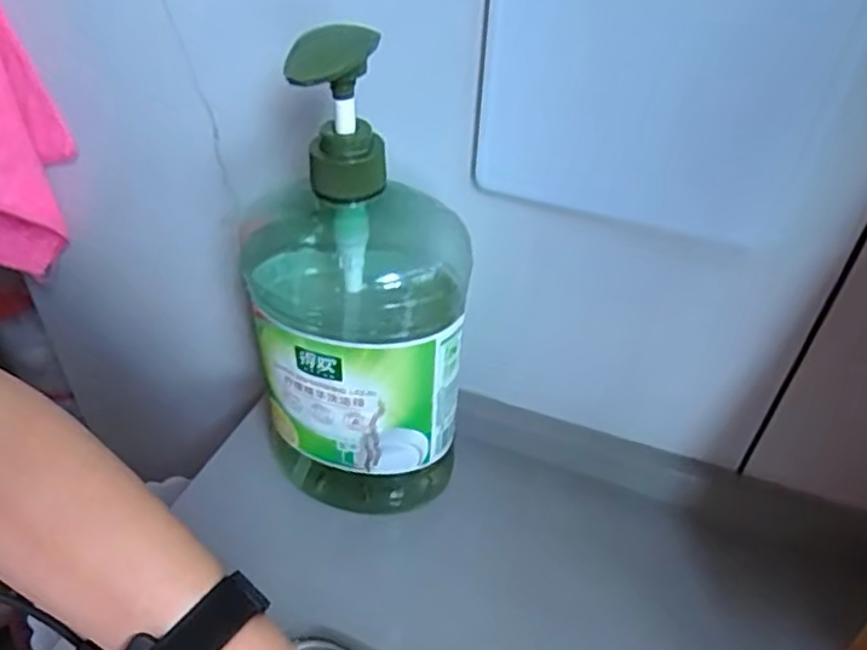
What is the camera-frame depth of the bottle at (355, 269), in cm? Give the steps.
Edges: (376, 30), (330, 505)
Physical span across the line of sight ≈ 26.0 cm
Apparent span = √((376 - 330)² + (505 - 30)²) = 477 px
Focal length ≈ 720 px
Depth = focal length · physical span / apparent span = 720 · 26.0 / 477 = 39.2 cm
